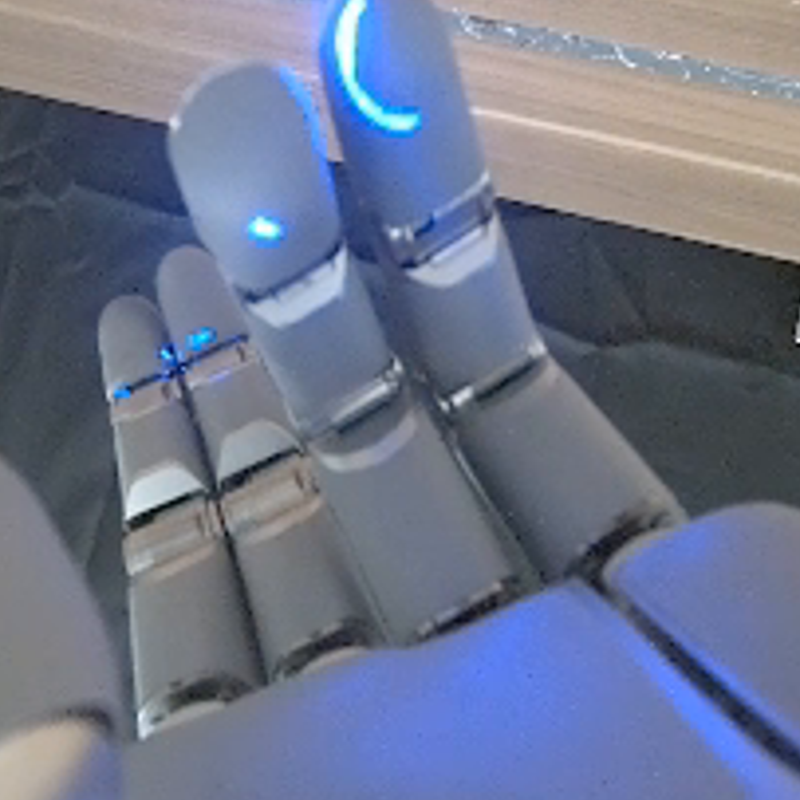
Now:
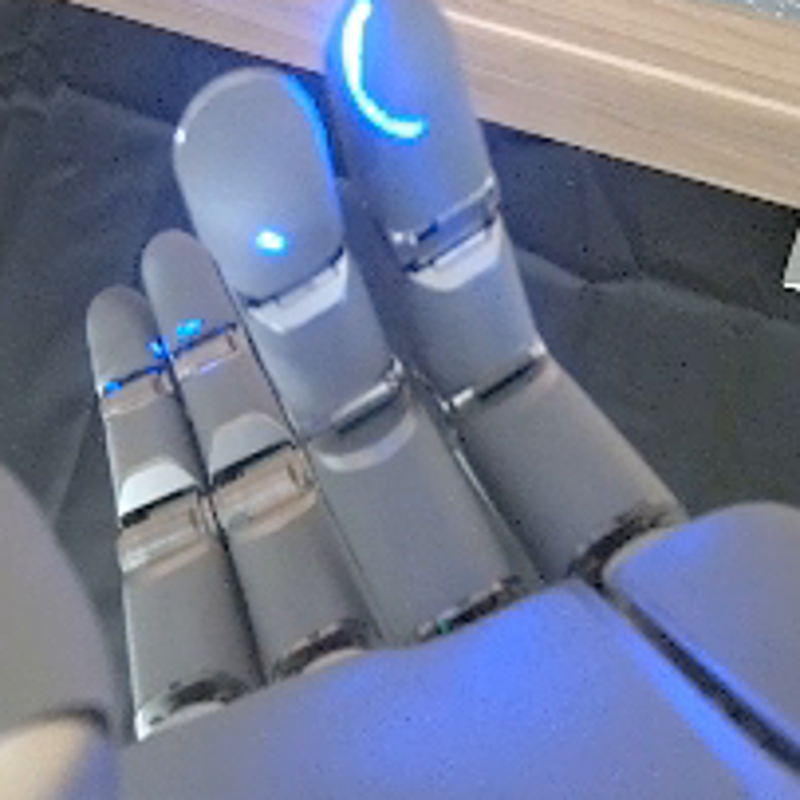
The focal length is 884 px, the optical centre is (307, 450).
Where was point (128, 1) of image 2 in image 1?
[131, 101]
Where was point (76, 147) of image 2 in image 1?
[86, 242]
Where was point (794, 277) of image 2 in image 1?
out of view
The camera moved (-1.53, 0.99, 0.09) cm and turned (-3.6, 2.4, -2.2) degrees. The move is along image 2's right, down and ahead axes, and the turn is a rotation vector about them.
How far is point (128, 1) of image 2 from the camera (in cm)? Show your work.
In image 1: (131, 101)
Lens distortion: small, but non-square pixels can throw off triangulation
Depth ≈ 52.4 cm
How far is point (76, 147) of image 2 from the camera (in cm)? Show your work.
In image 1: (86, 242)
Lens distortion: small, but non-square pixels can throw off triangulation
Depth ≈ 57.0 cm
